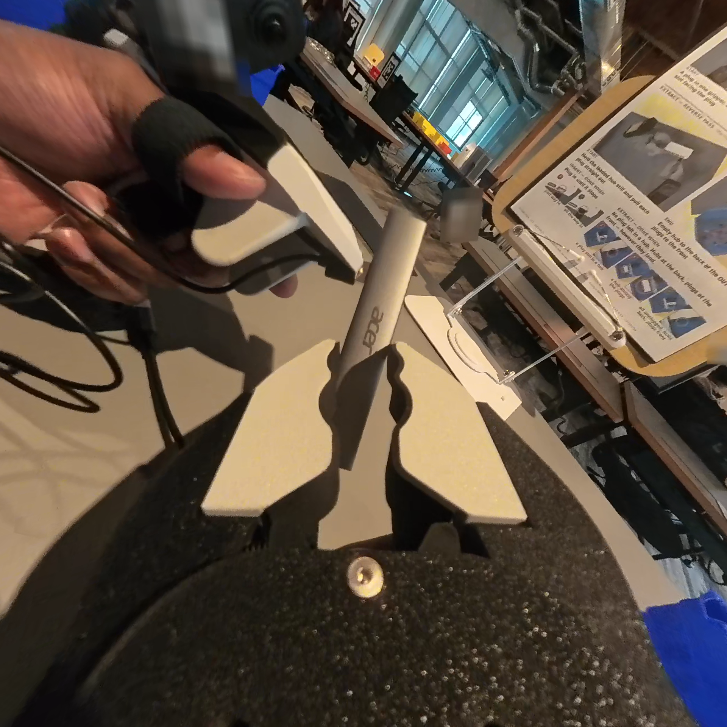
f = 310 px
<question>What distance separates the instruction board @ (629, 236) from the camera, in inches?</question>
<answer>Around 15.2 inches.</answer>
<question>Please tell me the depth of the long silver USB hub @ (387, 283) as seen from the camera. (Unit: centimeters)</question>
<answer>Approximately 14.7 centimeters.</answer>
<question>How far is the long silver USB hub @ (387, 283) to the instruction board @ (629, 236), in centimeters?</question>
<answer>Around 42.2 centimeters, point to point.</answer>
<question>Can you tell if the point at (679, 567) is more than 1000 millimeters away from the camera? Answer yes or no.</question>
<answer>Yes</answer>
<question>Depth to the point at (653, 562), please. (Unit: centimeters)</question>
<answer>It's about 45.6 centimeters away.</answer>
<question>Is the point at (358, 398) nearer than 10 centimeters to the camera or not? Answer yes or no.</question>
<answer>No</answer>
